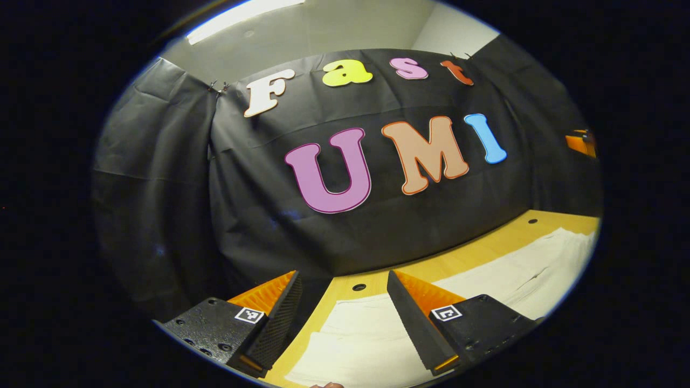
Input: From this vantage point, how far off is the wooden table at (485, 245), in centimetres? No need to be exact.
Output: The depth is 53 cm.
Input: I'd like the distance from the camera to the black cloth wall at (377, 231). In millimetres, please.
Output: Somewhere near 677 mm.
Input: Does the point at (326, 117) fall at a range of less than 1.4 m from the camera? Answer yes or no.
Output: yes
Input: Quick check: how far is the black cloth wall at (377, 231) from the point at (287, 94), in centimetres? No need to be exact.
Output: About 82 cm apart.
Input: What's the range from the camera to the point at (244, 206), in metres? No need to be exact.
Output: Looks like 0.68 m.
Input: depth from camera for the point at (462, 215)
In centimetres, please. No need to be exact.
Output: The camera is 62 cm from the point at (462, 215).
